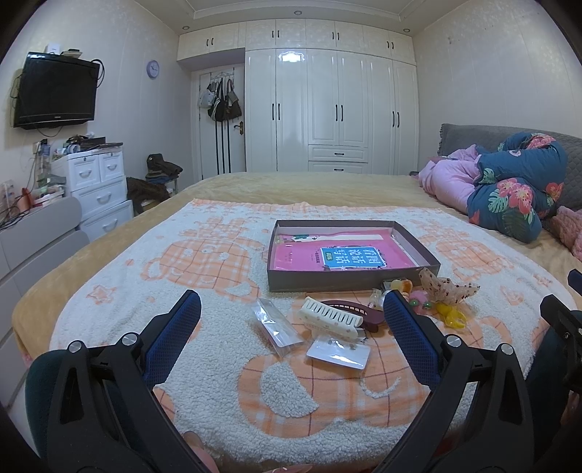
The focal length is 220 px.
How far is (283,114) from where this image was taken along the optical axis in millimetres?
2550

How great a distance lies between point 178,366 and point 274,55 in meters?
3.164

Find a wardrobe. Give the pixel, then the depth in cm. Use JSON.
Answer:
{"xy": [327, 109], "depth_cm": 251.9}

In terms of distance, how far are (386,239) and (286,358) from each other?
40.4 centimetres

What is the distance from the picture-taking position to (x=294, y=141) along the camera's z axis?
8.780 ft

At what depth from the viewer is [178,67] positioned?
2269mm

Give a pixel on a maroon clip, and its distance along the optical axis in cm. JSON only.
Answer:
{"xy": [358, 313], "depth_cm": 25.9}

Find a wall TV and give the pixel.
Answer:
[54,91]

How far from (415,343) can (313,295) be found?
26.9 cm

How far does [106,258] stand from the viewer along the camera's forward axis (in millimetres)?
391

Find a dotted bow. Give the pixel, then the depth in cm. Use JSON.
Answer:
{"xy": [446, 287], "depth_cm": 25.6}

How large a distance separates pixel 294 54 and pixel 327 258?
2.944 metres

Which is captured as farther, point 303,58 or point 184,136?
point 184,136

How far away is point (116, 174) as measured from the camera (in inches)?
48.16

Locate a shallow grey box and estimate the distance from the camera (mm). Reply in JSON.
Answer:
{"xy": [350, 282], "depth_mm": 335}

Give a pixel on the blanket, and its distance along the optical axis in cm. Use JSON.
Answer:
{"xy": [226, 385], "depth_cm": 18.3}

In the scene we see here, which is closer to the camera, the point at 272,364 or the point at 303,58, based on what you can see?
the point at 272,364

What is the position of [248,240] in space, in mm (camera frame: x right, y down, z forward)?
(-97, 20, 518)

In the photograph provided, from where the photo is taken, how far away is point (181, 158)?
2.852 m

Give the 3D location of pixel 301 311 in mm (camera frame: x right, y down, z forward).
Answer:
(12, 91, 248)

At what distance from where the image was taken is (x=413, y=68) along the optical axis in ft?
7.242

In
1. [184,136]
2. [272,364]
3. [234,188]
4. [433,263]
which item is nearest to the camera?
[272,364]

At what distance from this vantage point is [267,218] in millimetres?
662
